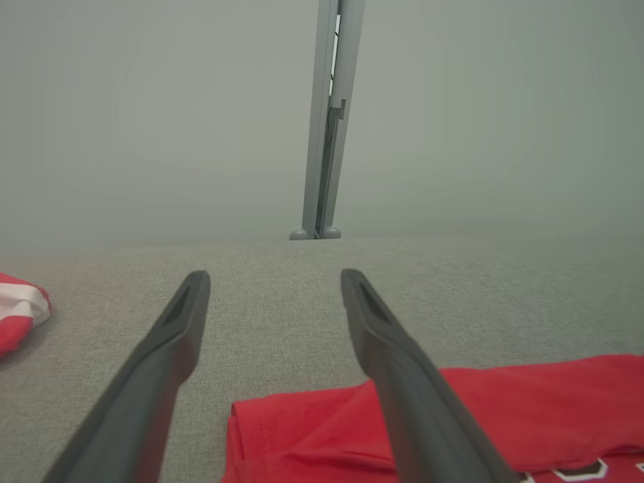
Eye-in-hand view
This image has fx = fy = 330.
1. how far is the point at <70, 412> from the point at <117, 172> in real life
511 mm
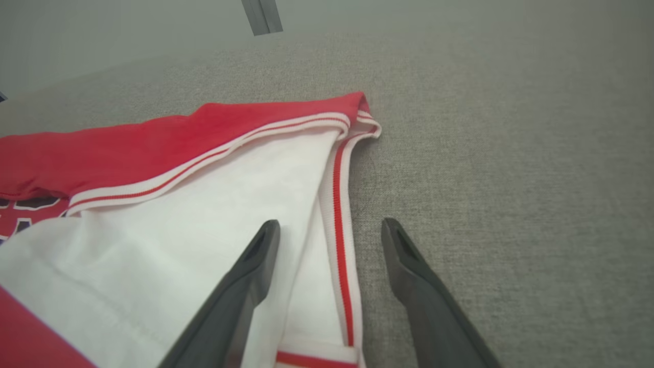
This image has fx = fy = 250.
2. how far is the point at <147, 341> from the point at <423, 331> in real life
101 mm
